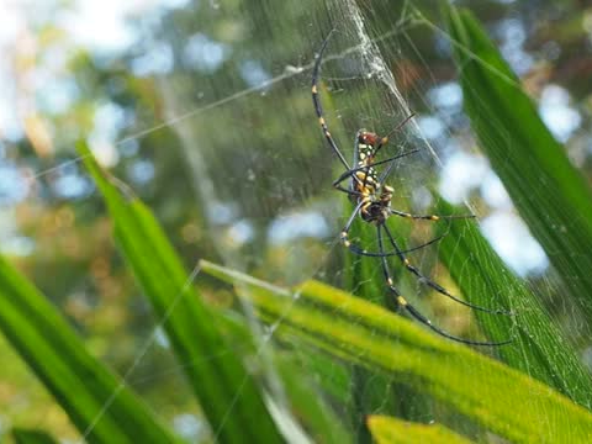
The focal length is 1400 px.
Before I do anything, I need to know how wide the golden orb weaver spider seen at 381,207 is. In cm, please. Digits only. 5.1
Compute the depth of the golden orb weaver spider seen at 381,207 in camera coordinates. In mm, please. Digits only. 542
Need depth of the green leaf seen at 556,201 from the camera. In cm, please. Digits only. 51.8
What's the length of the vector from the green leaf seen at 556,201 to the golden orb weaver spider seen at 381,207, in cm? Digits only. 6.8
